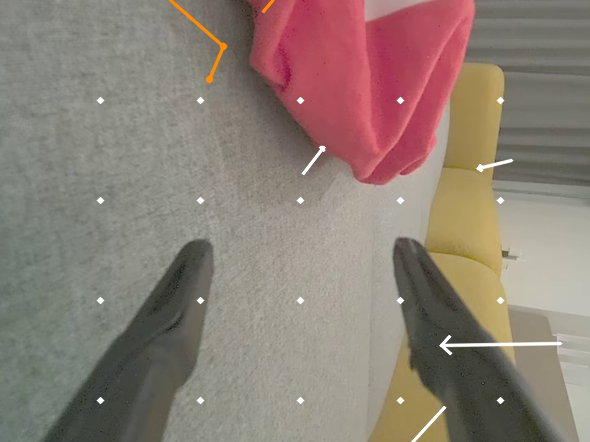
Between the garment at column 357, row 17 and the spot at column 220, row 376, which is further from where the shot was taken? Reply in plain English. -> The spot at column 220, row 376 is the farther one.
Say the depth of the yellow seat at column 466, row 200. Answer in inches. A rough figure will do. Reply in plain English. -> Roughly 90 in from the viewpoint.
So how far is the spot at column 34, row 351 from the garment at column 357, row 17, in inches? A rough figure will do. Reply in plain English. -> My estimate is 5 in.
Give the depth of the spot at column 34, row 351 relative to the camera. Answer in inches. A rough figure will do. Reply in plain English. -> 4 in from the camera.
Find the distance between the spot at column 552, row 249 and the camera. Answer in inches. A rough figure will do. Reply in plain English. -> 97 in or so.
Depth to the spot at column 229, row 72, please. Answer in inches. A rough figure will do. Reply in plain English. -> Somewhere near 6 in.
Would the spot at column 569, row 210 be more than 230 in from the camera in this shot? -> no
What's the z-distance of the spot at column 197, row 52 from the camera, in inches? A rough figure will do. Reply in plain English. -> Somewhere near 5 in.
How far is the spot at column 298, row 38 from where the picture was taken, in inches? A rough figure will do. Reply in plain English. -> It's about 5 in away.
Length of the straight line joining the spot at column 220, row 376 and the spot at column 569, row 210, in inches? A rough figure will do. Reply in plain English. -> Around 134 in, point to point.
